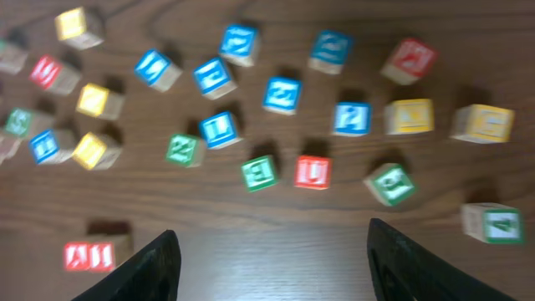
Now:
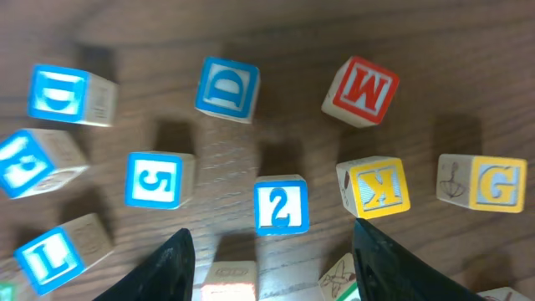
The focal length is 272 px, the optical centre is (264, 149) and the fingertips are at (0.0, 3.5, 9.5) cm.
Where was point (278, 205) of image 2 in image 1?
[351, 116]
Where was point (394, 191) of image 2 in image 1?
[424, 118]
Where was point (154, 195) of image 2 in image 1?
[280, 101]
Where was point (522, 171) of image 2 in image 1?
[509, 117]
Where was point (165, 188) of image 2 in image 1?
[289, 98]
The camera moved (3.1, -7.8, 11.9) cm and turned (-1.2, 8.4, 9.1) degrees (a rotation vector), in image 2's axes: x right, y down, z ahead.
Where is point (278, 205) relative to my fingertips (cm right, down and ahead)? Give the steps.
Match in image 1: (351, 116)
Lens distortion: small
Without the rotation = (351, 116) rotated by (1.2, -8.4, -9.1) degrees = (303, 102)
Shift in y = 102 − 205 = -103 px
Pixels from centre = 102 − 149 = -47 px
Depth = (focal length × move down − pixels from centre × move ahead) / shift = (272 × (-7.8) − (-47) × 11.9) / (-103) = (-2121.6 − (-559.3)) / (-103) = -1562.3 / (-103) = 15.2 cm
Right of the camera = (x − centre x) × depth / focal length = (278 − 264) × 15.2 / 272 = 0.8 cm
Down from the camera = (y − centre y) × depth / focal length = (205 − 149) × 15.2 / 272 = 3.1 cm
Offset = (right, down, depth) − fingertips = (0.8, 3.1, 15.2) − (0.0, 3.5, 9.5) = (0.8, -0.4, 5.7) cm
Is that point where the fingertips would close? no
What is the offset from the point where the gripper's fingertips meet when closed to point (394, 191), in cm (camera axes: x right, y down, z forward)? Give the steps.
Match in image 1: (424, 118)
Lens distortion: small
Without the rotation = (424, 118) rotated by (1.2, -8.4, -9.1) degrees = (368, 94)
Shift in y = 94 − 191 = -97 px
Pixels from centre = 94 − 149 = -55 px
Depth = (focal length × move down − pixels from centre × move ahead) / shift = (272 × (-7.8) − (-55) × 11.9) / (-97) = (-2121.6 − (-654.5)) / (-97) = -1467.1 / (-97) = 15.1 cm
Right of the camera = (x − centre x) × depth / focal length = (394 − 264) × 15.1 / 272 = 7.2 cm
Down from the camera = (y − centre y) × depth / focal length = (191 − 149) × 15.1 / 272 = 2.3 cm
Offset = (right, down, depth) − fingertips = (7.2, 2.3, 15.1) − (0.0, 3.5, 9.5) = (7.2, -1.2, 5.6) cm
Is that point where the fingertips would close? no
